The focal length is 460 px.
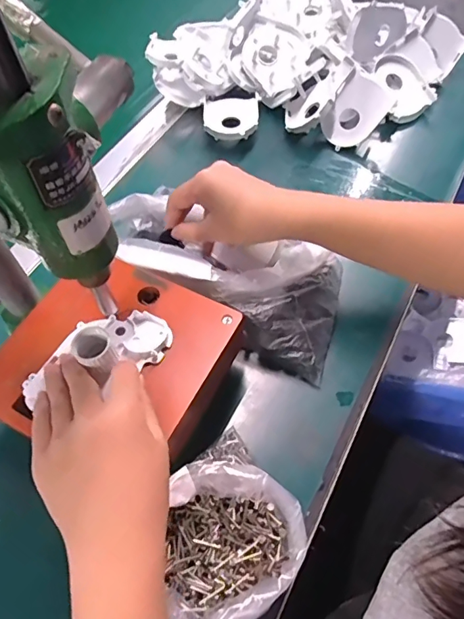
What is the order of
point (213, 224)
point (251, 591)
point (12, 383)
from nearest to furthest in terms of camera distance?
point (251, 591) → point (12, 383) → point (213, 224)

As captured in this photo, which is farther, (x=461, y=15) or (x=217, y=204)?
(x=461, y=15)

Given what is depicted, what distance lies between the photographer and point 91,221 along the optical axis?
0.234 meters

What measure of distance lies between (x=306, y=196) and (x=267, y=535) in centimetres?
25.7

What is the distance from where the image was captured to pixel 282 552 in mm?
314

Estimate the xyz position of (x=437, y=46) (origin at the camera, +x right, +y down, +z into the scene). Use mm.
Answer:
(262, -335, 589)

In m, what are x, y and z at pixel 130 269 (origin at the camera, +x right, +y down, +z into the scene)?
(-0.084, -0.033, 0.383)

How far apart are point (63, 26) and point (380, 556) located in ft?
3.194

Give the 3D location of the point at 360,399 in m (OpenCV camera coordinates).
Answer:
(0.107, 0.075, 0.385)

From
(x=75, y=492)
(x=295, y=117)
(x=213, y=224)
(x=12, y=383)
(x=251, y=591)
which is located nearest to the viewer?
(x=75, y=492)

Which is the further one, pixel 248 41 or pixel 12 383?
pixel 248 41

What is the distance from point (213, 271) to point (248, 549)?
0.210m

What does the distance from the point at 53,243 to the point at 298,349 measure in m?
0.225

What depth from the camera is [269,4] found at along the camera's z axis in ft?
2.157

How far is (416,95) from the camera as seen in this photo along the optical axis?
0.575 meters

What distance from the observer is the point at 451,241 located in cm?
34.9

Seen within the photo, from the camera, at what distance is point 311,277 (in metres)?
0.416

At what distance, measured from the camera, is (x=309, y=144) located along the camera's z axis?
569 mm

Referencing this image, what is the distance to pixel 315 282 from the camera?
0.415 metres

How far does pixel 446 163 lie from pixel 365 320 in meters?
0.231

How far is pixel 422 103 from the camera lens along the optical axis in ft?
1.884

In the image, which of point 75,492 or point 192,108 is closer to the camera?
point 75,492

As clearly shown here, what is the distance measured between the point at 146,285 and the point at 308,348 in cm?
14.4
